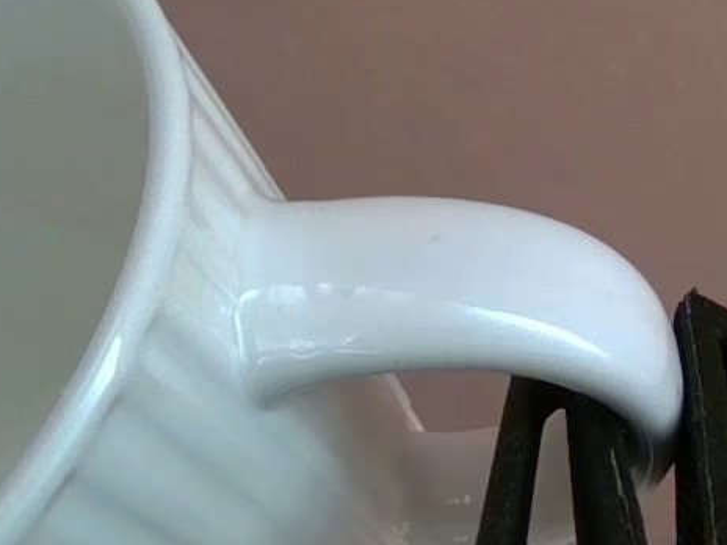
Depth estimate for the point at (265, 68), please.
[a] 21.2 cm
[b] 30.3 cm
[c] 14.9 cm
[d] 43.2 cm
[b]
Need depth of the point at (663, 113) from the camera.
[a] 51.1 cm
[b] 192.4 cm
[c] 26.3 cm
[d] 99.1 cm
[c]
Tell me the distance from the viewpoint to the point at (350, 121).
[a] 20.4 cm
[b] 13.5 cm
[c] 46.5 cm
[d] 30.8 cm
[d]
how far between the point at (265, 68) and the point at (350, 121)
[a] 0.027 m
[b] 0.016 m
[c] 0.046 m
[a]
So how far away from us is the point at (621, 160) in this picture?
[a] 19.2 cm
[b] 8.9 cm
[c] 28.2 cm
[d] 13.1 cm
[c]
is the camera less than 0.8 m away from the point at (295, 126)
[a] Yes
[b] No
[a]
